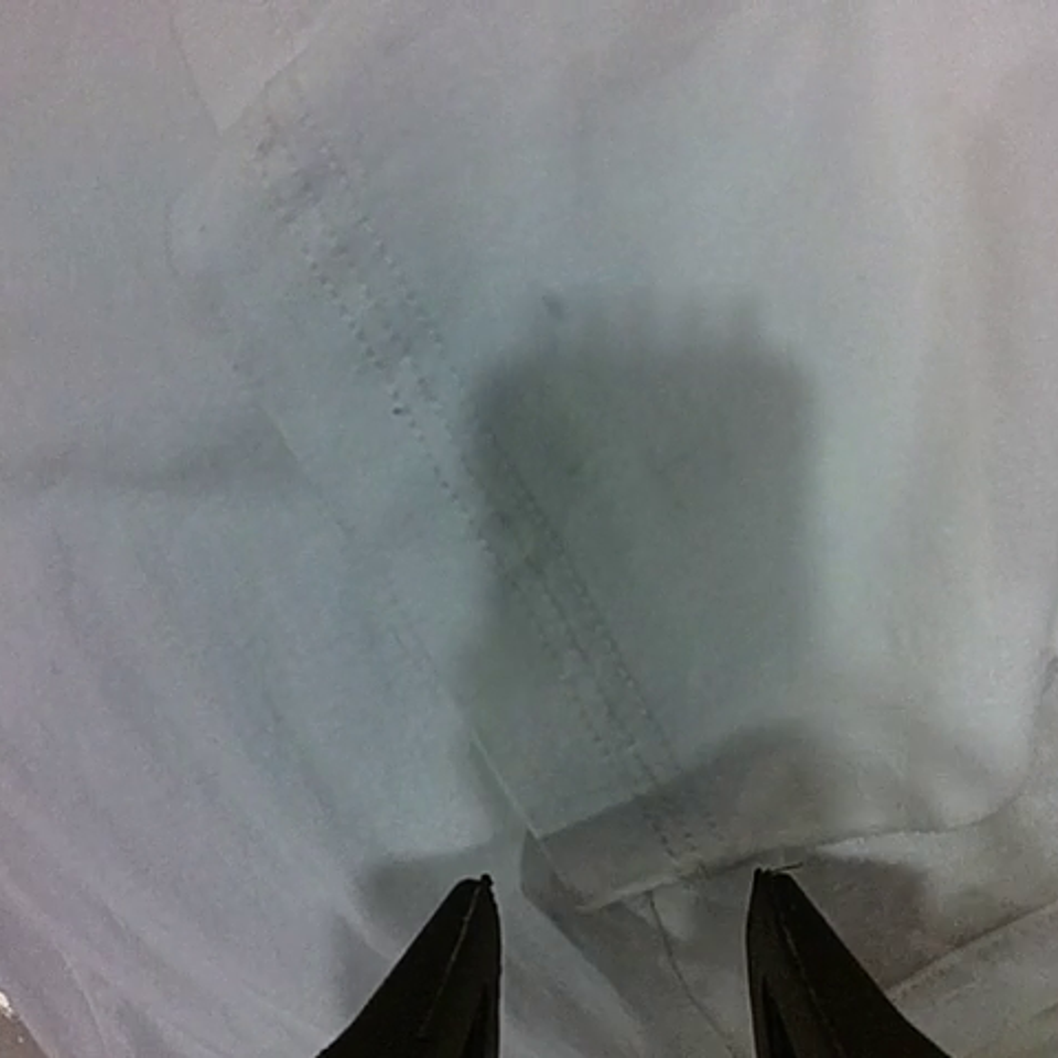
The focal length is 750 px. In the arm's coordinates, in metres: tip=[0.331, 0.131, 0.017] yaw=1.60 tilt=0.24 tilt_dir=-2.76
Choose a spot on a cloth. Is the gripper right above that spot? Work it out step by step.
Cloth: at (607, 457)
Where the gripper would land: (625, 890)
Error right in the image ≈ -0.001 m
Error up in the image ≈ 0.060 m
Image right, in the arm's axes = (cos(yaw), sin(yaw)) = (cos(1.60), sin(1.60)) = (-0.029, 1.000)
Image up, in the arm's axes = (-sin(yaw), cos(yaw)) = (-1.000, -0.029)
Move = error right × image right + error up × image up = -0.001 × (-0.029, 1.000) + 0.060 × (-1.000, -0.029) = (-0.060, -0.003) m
Target = tip + move = (0.331, 0.131) + (-0.060, -0.003) = (0.271, 0.128) m
Length of the move = √((-0.060)² + (-0.003)²) = 0.060 m
Lined up (within 0.02 m)? 0.060 ≥ 0.02, so no
